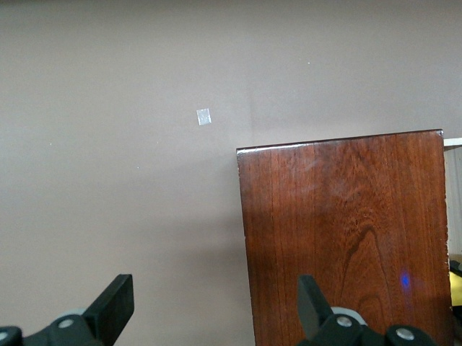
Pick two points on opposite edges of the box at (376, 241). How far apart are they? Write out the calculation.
Real size: about 25.2 cm
Endpoints: (247, 251), (447, 237)
Apparent size = sqrt((447 - 247)^2 + (251 - 237)^2) = 200 px
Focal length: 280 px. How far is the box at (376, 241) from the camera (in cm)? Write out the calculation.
Distance from the camera = focal length * real size / apparent size = 280 * 25.2 / 200 = 35.3 cm
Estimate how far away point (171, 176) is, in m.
0.55
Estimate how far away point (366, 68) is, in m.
0.54
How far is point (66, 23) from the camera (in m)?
0.54
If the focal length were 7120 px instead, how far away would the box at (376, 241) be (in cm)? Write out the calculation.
Distance from the camera = focal length * real size / apparent size = 7120 * 25.2 / 200 = 897.1 cm
